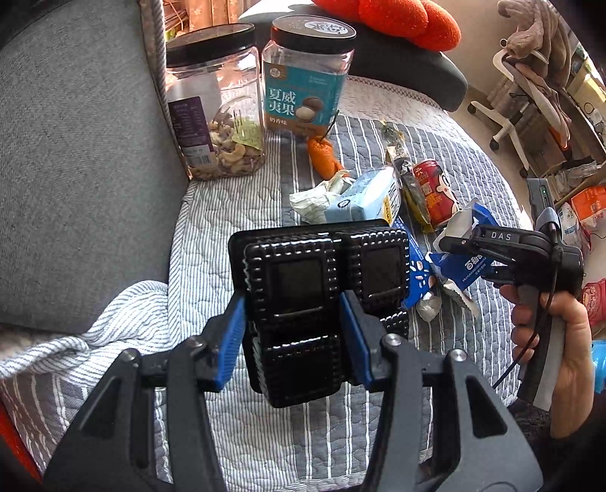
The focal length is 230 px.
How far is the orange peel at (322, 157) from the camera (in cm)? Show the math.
Actual size ≈ 3.1 cm
Edges: (311, 163), (334, 151)
Apparent size = √((334 − 311)² + (163 − 151)²) = 26 px
Distance from the camera = focal length × actual size / apparent size = 230 × 3.1 / 26 = 27.4 cm
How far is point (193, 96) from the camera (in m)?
0.164
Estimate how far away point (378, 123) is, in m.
0.327
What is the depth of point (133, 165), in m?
0.129
